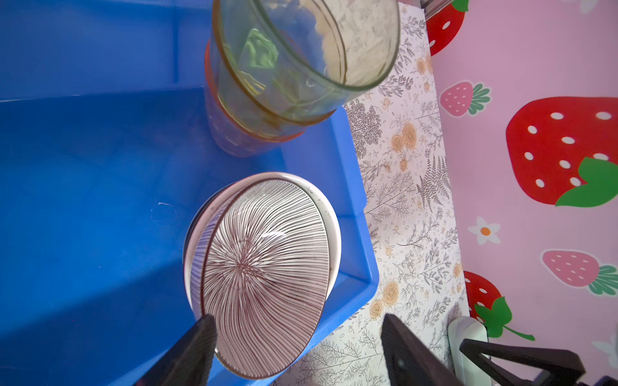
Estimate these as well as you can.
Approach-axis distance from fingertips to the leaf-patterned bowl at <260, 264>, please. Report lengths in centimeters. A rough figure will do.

Around 7 cm

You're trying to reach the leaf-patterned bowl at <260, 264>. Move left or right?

Left

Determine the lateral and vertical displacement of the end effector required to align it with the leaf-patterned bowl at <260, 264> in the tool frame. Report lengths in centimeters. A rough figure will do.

Left: 3 cm, down: 3 cm

